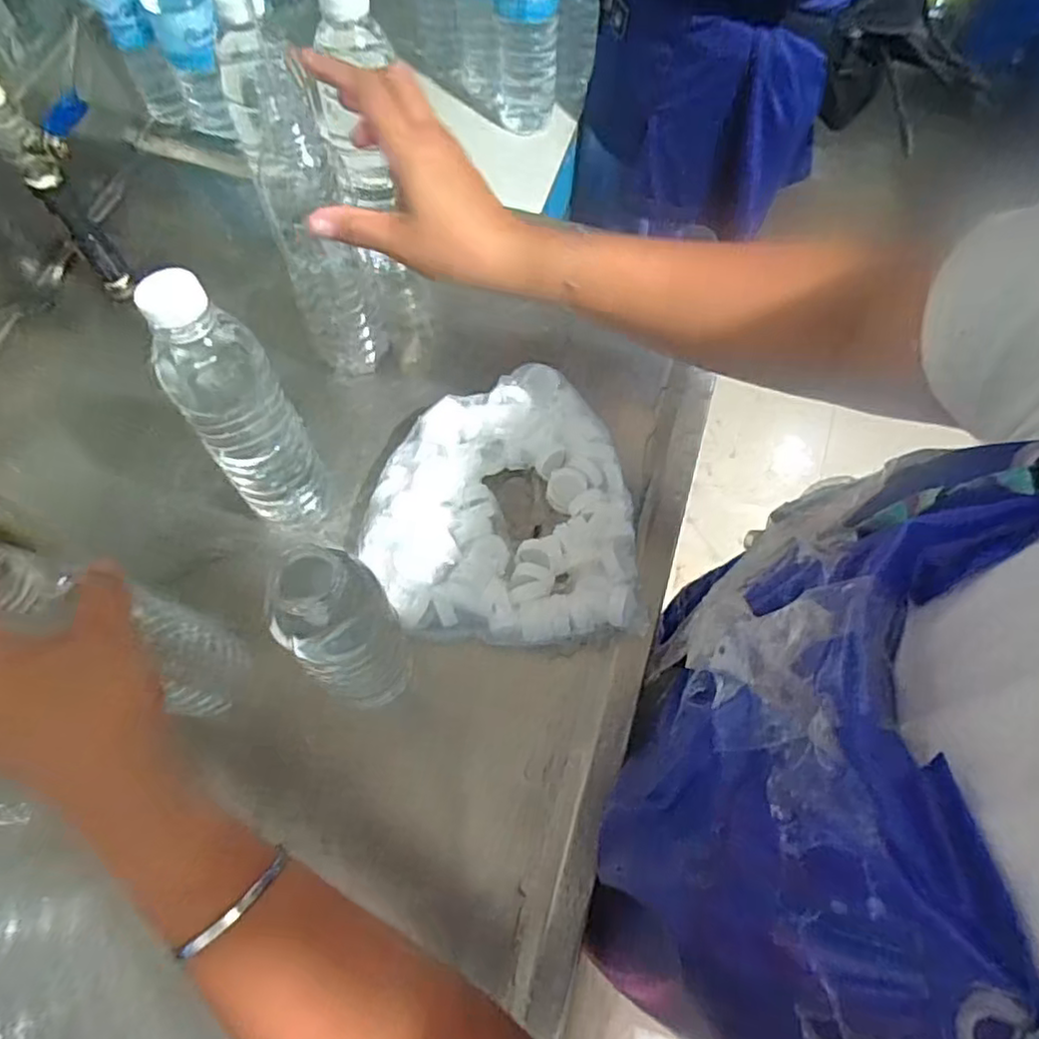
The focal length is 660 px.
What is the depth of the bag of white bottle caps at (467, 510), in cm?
50.3
